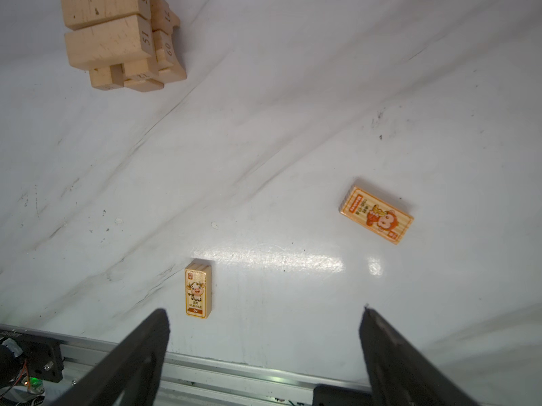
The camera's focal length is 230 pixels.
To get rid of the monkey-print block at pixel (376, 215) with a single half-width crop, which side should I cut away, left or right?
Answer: right
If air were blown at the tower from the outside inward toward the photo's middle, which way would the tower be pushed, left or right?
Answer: right
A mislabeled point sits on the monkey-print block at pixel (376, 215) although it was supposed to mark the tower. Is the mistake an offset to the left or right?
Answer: right
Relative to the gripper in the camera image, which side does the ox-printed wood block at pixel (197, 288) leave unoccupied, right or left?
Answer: right
